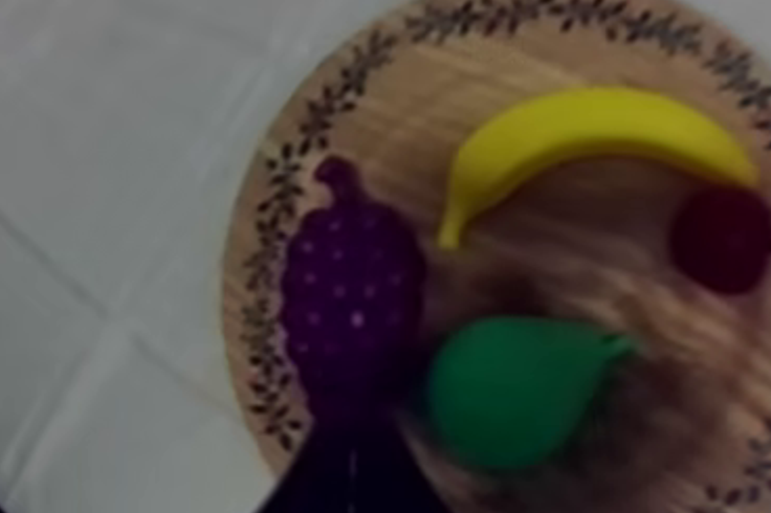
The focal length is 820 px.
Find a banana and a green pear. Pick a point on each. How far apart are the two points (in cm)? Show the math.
Banana: at (589, 145), depth ≈ 35.2 cm
Green pear: at (514, 390), depth ≈ 31.6 cm
Gap across the image ≈ 11.0 cm
Depth gap = 35.2 − 31.6 = 3.6 cm
Total distance = √(gap across the image² + depth gap²) = √(11.0² + 3.6²) = 11.6 cm
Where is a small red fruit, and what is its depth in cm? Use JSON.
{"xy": [721, 235], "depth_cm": 31.1}
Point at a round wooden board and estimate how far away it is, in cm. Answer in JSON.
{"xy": [302, 135], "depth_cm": 41.1}
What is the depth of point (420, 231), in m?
0.390
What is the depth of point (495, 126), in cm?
35.8
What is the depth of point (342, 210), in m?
0.356
